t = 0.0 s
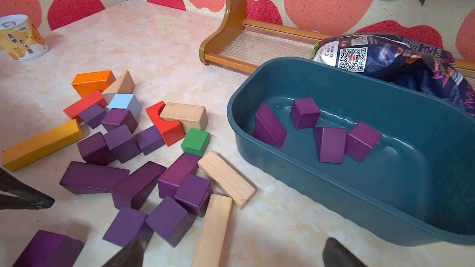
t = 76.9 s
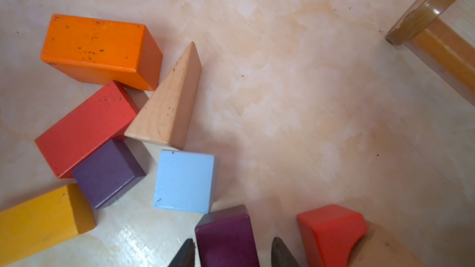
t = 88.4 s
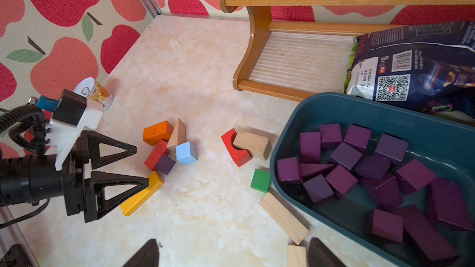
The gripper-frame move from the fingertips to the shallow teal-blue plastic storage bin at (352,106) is 172 millimetres to the right, 12 millimetres up and 200 millimetres forward.
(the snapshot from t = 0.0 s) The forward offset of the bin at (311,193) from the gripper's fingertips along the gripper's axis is 94 millimetres.
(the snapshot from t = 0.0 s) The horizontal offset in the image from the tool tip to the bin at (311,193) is 84 millimetres to the right.
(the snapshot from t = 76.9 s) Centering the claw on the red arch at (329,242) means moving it 51 millimetres to the right and 1 millimetre up.
